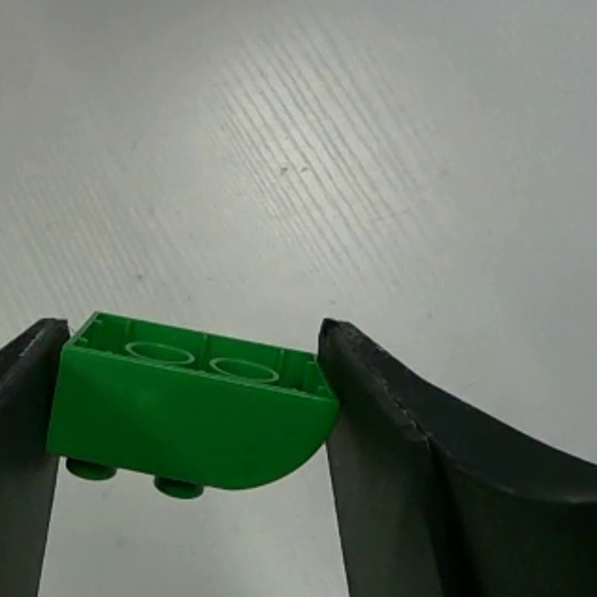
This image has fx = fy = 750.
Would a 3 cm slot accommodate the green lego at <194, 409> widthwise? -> no
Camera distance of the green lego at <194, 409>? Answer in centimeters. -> around 12.2 cm
